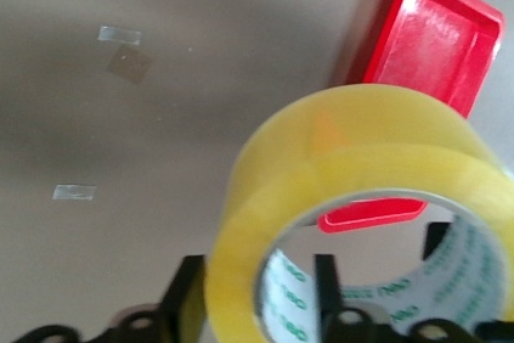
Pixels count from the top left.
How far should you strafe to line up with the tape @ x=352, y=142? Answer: Right 2.9 centimeters
